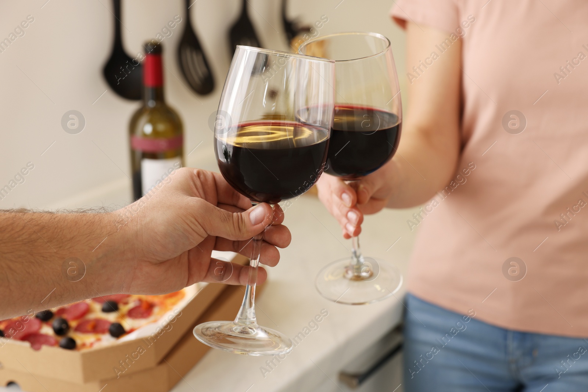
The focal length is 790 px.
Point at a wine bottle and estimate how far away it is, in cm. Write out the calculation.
Pixel: (154, 129)
Edges: (146, 193), (156, 45)
Size in the image = sqrt((156 - 146)**2 + (193 - 45)**2) = 148 px
Actual size ~ 20.1 cm
Depth = focal length * actual size / size in the image = 790 * 20.1 / 148 = 107.3 cm
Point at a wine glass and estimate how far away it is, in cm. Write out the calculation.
Pixel: (269, 158)
Edges: (240, 353), (285, 52)
Size in the image = sqrt((285 - 240)**2 + (353 - 52)**2) = 304 px
Actual size ~ 25.1 cm
Depth = focal length * actual size / size in the image = 790 * 25.1 / 304 = 65.2 cm
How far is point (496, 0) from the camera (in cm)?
91.4
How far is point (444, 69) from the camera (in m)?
0.95
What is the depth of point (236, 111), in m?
0.65
